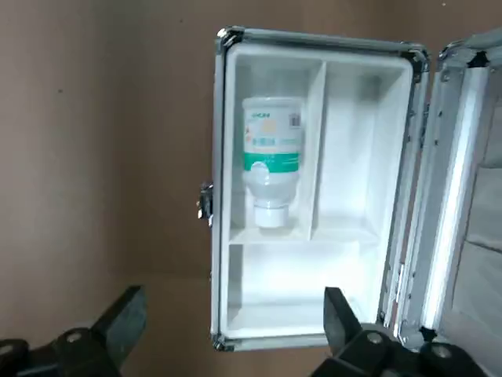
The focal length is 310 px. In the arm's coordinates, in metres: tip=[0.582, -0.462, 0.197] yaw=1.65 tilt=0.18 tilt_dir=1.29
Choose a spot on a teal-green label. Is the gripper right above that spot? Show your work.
Teal-green label: pixel (279, 162)
Spot straight below the gripper: (225, 239)
Error right in the picture ≈ 0.040 m
Error up in the picture ≈ 0.058 m
Picture right, in the arm's axes = (cos(yaw), sin(yaw)) = (cos(1.65), sin(1.65)) = (-0.079, 0.997)
Picture up, in the arm's axes = (-sin(yaw), cos(yaw)) = (-0.997, -0.079)
Move = error right × picture right + error up × picture up = 0.040 × (-0.079, 0.997) + 0.058 × (-0.997, -0.079) = (-0.061, 0.035) m
Target = tip + move = (0.582, -0.462) + (-0.061, 0.035) = (0.521, -0.427) m
Distance to move = √((-0.061)² + 0.035²) = 0.070 m
Lined up (within 0.02 m)? 0.070 ≥ 0.02, so no
